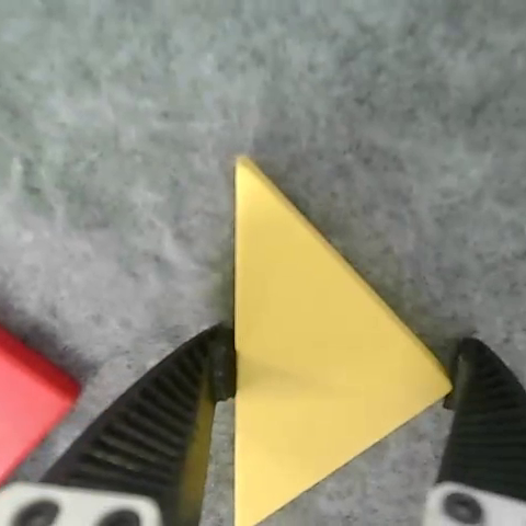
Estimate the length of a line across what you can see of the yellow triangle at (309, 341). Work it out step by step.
Real size ≈ 4.0 cm
Endpoints: (236, 341), (420, 341)
Size in pixels = 420 - 236 = 184 px
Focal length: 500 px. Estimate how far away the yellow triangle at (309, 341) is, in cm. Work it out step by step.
Depth = focal length · real size / size in pixels = 500 · 4.0 / 184 = 10.9 cm
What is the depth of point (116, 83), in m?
0.09
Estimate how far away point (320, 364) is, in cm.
10.9
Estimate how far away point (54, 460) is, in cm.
13.2
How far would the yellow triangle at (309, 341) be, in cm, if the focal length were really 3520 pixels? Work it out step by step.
Depth = focal length · real size / size in pixels = 3520 · 4.0 / 184 = 76.5 cm
